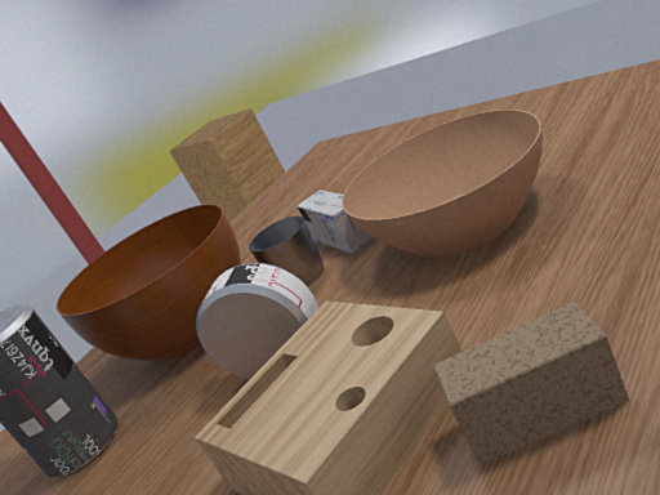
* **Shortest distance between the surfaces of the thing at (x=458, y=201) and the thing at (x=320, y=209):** 0.9 cm
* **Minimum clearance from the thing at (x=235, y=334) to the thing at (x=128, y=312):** 4.3 cm
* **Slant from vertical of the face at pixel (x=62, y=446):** 0°
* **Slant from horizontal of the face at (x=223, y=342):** 90°
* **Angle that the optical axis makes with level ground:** 23°
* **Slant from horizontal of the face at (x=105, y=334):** 82°
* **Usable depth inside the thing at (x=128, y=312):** 8.0 cm
